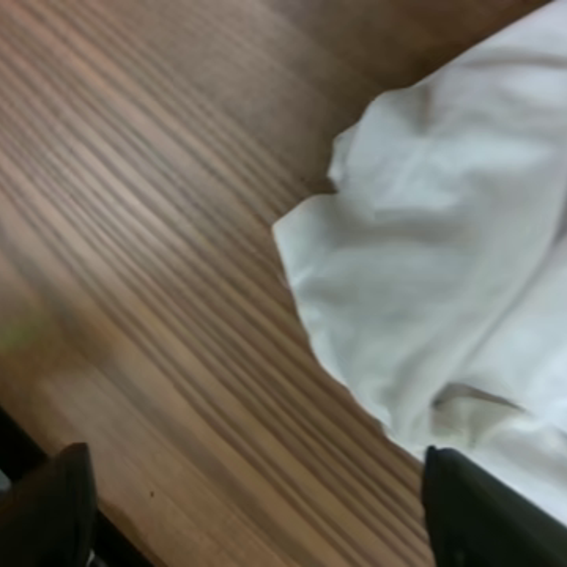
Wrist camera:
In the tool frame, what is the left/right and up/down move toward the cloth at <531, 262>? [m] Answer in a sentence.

The alignment correction needed for the cloth at <531, 262> in the end effector's frame is 0.069m right and 0.020m up.

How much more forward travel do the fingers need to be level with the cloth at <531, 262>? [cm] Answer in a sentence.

In the gripper's forward direction, the gap from the tips to the cloth at <531, 262> measures 5.2cm.

